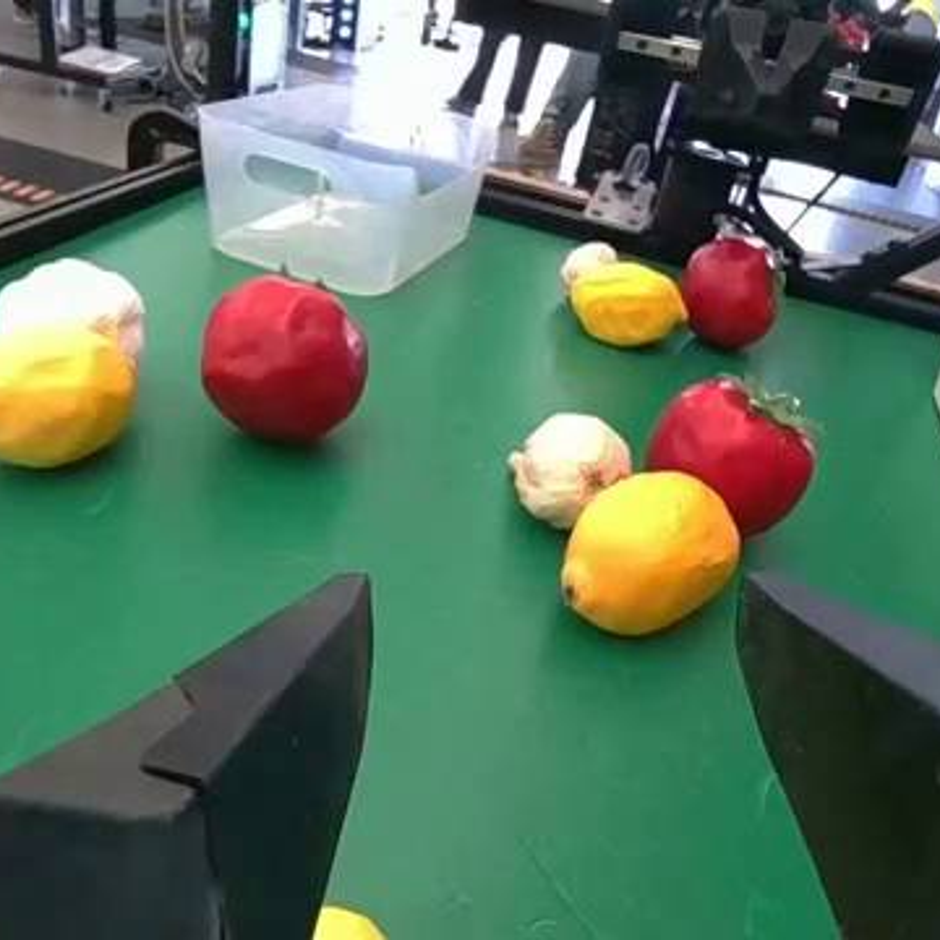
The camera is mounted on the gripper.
Input: Drawing a vertical line through the lemon at (x=656, y=536), how many of the red fruit at (x=283, y=361) and the lemon at (x=656, y=536) lie strictly to its right in the picture: none or one?
[1] none
[2] one
Output: 1
Input: A pointer held at the red fruit at (x=283, y=361) should indicate the lemon at (x=656, y=536). Which way in the image does it aim horizontally, right or left?
[1] right
[2] left
Output: 1
